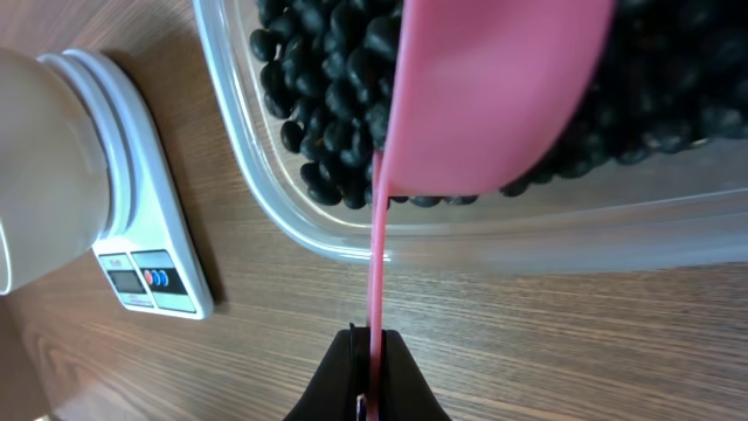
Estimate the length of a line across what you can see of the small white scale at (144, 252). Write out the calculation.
True size ≈ 21.3 cm
Edges: (78, 49), (166, 315)
Size in the image = sqrt((166 - 78)^2 + (315 - 49)^2) = 280 px
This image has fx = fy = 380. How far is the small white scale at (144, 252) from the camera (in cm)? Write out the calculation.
Depth = focal length * true size / size in the image = 380 * 21.3 / 280 = 28.9 cm
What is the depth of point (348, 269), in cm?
21.0
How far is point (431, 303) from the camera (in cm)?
18.5
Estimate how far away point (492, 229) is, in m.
0.158
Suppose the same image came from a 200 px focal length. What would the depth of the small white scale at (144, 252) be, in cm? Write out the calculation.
Depth = focal length * true size / size in the image = 200 * 21.3 / 280 = 15.2 cm
